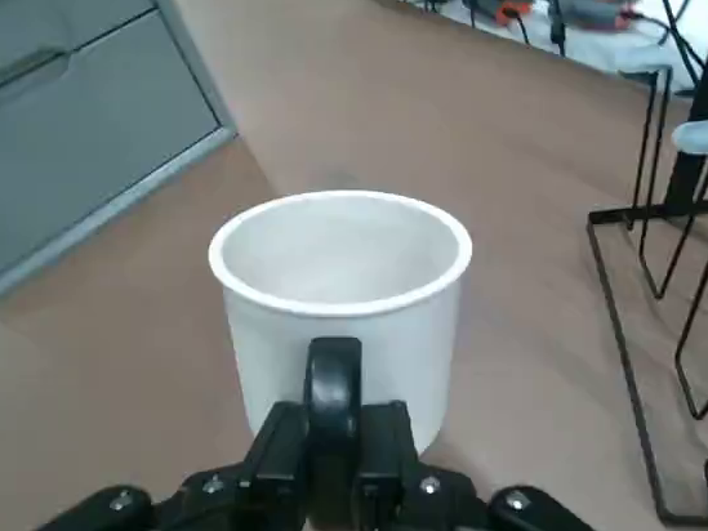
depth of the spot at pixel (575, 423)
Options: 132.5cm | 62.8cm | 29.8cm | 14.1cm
29.8cm
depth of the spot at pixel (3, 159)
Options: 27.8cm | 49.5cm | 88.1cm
49.5cm
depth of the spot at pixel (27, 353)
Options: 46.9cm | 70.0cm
46.9cm
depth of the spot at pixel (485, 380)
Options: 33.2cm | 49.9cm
33.2cm
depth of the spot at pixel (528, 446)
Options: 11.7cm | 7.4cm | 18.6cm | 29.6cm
29.6cm
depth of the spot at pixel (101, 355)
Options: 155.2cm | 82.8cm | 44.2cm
44.2cm
